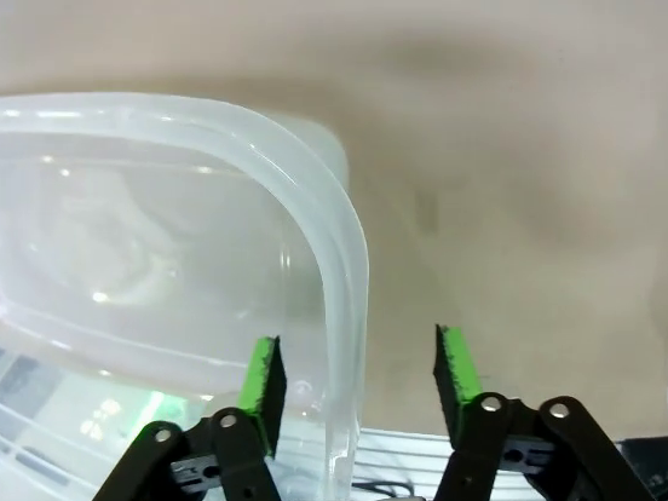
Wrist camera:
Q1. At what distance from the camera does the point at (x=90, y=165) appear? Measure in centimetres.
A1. I'd say 19.8 cm.

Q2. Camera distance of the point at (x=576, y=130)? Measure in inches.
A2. Around 5.9 in.

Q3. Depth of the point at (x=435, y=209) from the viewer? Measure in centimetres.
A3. Depth: 17.7 cm.

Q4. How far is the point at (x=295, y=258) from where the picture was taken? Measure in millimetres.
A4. That's 196 mm.

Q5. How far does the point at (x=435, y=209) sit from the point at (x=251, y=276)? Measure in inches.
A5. ~3.5 in

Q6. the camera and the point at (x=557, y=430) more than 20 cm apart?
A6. No.

